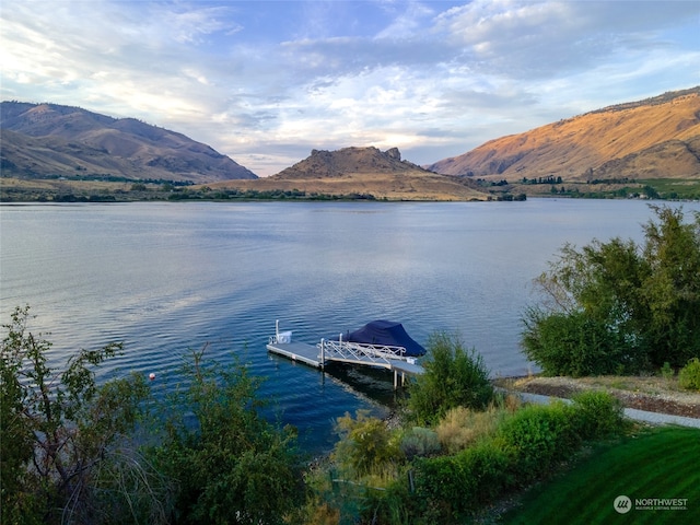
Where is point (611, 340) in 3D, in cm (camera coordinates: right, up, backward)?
(1248, -373, -2373)

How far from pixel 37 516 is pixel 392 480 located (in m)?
6.88

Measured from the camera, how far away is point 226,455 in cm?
834

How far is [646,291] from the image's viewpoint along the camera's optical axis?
2430 centimetres

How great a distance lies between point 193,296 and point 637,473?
128 ft

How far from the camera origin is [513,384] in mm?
23344

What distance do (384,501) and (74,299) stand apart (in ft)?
132

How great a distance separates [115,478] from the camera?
7.20 m

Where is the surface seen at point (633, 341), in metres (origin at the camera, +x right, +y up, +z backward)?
(13.80, -3.85, -24.22)

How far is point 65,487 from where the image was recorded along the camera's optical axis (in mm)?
6949

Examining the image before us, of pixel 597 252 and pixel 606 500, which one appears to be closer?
pixel 606 500

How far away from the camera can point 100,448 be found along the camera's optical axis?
7117 millimetres

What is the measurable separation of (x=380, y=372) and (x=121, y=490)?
2380cm

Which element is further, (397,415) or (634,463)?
(397,415)

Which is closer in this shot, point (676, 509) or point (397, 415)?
point (676, 509)

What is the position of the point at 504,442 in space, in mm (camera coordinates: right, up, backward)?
(3834, -4458, -12344)

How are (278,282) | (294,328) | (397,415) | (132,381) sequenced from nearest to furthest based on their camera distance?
(132,381) → (397,415) → (294,328) → (278,282)

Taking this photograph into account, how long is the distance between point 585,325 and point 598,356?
59.4 inches

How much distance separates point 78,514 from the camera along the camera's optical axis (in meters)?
6.70

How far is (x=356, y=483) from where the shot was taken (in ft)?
35.4

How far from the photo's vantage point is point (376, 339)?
101 ft

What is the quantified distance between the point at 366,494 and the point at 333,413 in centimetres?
1382

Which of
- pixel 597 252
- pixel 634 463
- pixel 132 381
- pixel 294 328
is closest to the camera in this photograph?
pixel 132 381
